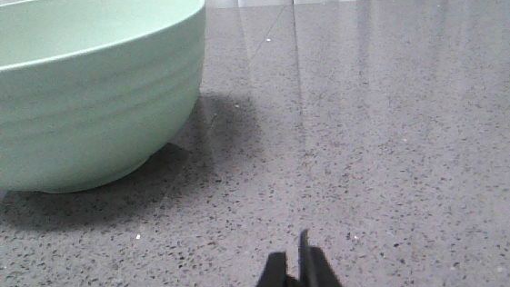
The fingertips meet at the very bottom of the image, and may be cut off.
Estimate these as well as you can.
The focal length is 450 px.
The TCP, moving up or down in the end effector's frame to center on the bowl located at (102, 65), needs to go 4.0 centimetres up.
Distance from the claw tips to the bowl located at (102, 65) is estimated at 14.7 centimetres.
